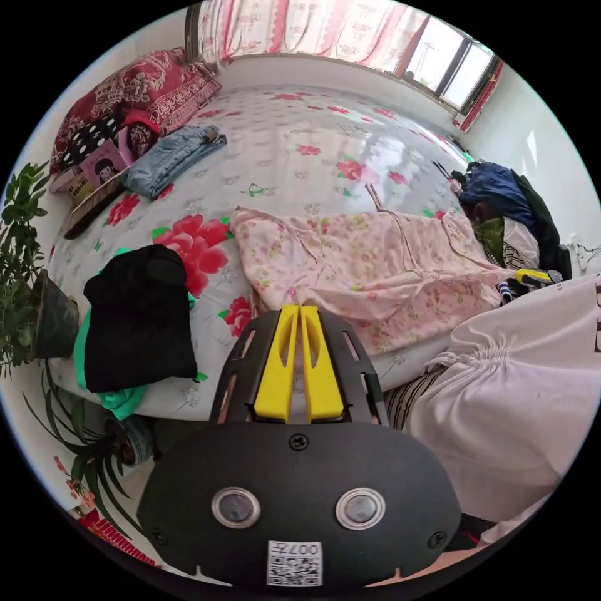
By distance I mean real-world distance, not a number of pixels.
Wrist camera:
the spot at (x=390, y=234)–the spot at (x=354, y=275) distance ... 159 mm
the spot at (x=432, y=243)–the spot at (x=275, y=218) distance ... 422 mm
the spot at (x=267, y=176)–the spot at (x=391, y=160) distance ... 529 mm
the spot at (x=359, y=239) z distance from camera ... 360 mm
shallower of the spot at (x=354, y=275) and the spot at (x=391, y=160) ... the spot at (x=354, y=275)
camera depth of the spot at (x=432, y=243) ... 392 mm
